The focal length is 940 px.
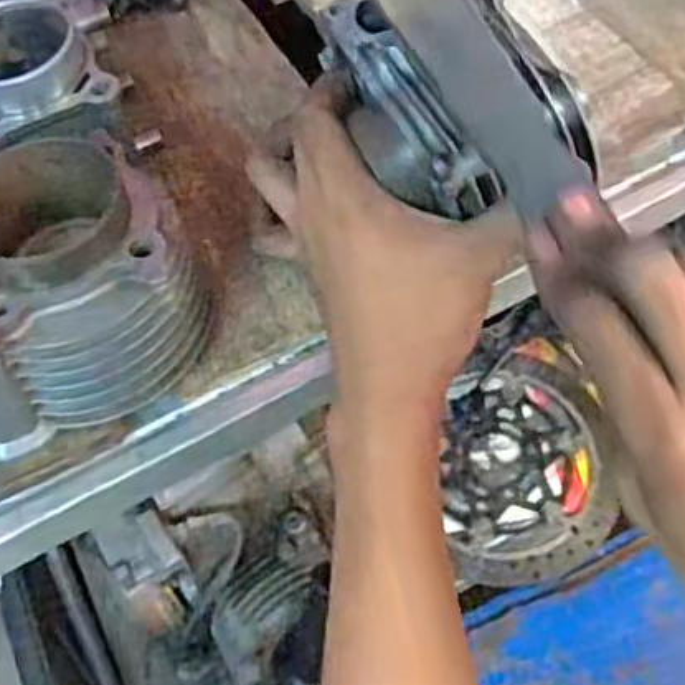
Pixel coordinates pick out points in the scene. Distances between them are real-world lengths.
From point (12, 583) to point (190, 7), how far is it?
0.590 m

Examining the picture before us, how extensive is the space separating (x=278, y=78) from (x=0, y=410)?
10.11 inches

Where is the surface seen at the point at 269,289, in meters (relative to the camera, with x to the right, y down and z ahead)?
(-0.037, -0.028, 0.474)

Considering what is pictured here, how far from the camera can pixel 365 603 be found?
1.317 ft

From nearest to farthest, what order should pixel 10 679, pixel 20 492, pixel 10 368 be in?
pixel 10 368, pixel 20 492, pixel 10 679

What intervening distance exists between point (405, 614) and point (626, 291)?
17.9 cm

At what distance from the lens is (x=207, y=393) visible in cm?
46.0

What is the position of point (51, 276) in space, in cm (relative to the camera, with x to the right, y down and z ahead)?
(-12.0, -2.8, 38.7)

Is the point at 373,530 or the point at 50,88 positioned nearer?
the point at 373,530

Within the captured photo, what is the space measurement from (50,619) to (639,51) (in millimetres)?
731

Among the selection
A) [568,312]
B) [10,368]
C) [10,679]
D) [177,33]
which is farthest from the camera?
[10,679]

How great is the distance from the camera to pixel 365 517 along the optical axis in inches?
16.06

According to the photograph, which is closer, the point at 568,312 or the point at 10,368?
the point at 568,312

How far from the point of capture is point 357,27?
40.6 centimetres

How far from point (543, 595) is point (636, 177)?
0.573 m

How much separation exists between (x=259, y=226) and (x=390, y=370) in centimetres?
10.9

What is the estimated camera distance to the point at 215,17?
0.574 m

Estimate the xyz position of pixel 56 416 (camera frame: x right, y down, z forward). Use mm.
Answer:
(-127, 32, 424)

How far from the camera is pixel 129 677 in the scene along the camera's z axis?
3.132ft

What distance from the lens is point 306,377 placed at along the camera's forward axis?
0.466 m

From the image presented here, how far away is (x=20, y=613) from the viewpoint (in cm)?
91.2

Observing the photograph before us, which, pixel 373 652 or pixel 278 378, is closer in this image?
pixel 373 652

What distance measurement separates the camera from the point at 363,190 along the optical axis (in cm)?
40.1
